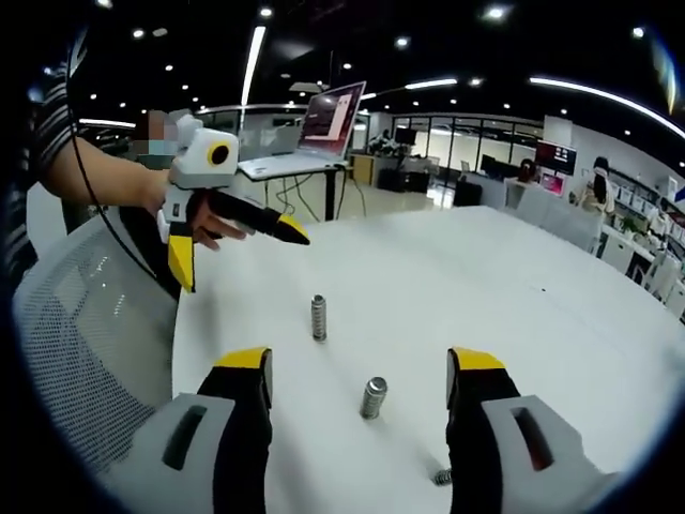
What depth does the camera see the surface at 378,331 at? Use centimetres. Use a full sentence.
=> Seen from the camera, the surface at 378,331 lies at a depth of 25.9 centimetres.
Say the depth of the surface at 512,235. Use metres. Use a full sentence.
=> From the lens, the surface at 512,235 is about 0.631 metres away.
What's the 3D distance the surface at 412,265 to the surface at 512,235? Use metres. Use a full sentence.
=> The real-world distance between the surface at 412,265 and the surface at 512,235 is approximately 0.492 metres.
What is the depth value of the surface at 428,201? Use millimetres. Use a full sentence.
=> The camera sees the surface at 428,201 at a depth of 4391 millimetres.
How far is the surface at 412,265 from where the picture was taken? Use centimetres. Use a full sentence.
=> The surface at 412,265 appears at a camera distance of 41.2 centimetres.
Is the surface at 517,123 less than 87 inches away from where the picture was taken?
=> No.
